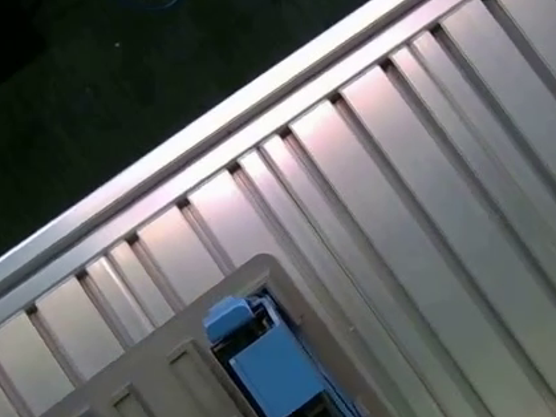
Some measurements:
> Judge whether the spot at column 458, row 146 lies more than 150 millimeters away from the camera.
Yes
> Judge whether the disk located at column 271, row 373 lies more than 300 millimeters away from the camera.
No
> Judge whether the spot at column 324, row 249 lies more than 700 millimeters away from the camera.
No
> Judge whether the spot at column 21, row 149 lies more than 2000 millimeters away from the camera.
No
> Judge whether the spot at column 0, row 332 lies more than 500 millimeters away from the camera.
No
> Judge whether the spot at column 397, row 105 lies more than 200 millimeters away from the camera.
Yes
